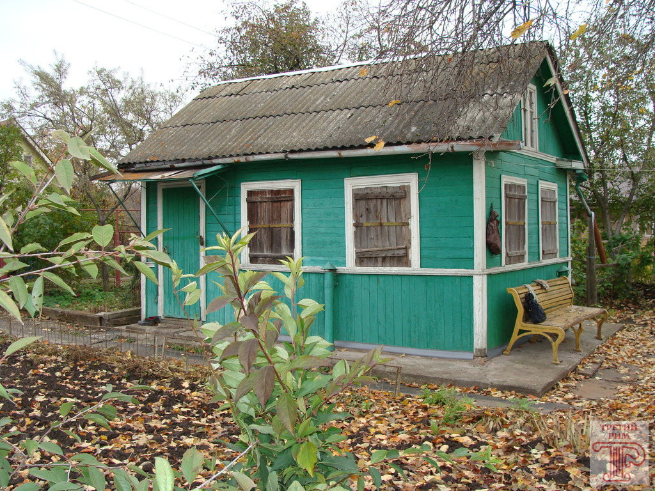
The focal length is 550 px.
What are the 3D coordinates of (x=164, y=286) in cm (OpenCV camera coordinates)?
(-299, 76, 1020)

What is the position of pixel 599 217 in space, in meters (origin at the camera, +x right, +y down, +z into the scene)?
(10.43, -1.09, 21.27)

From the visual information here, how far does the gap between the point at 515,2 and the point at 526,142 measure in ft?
13.4

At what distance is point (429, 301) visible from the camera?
7902mm

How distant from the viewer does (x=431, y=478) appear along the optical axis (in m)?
4.04

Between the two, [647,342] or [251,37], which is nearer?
[647,342]

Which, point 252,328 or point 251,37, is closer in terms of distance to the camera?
point 252,328

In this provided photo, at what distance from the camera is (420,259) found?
7.95m

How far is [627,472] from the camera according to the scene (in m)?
3.96

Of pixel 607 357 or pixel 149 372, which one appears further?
pixel 607 357

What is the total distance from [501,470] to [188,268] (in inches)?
283

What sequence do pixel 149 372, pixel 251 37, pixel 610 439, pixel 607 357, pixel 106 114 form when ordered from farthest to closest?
1. pixel 106 114
2. pixel 251 37
3. pixel 607 357
4. pixel 149 372
5. pixel 610 439

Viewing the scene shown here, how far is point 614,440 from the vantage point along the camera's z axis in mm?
4445

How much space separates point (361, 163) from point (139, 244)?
22.5ft

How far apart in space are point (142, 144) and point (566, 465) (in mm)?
9042

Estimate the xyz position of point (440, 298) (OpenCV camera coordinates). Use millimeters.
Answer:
(1595, 755, 7840)

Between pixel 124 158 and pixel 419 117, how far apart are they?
558 cm

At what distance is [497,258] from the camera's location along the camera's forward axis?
8.16 meters

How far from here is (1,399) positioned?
219 inches

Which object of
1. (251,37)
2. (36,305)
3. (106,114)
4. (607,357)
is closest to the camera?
(36,305)

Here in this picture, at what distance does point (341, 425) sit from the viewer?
5238 mm

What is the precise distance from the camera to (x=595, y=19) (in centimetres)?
598

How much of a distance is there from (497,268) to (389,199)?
1862 millimetres
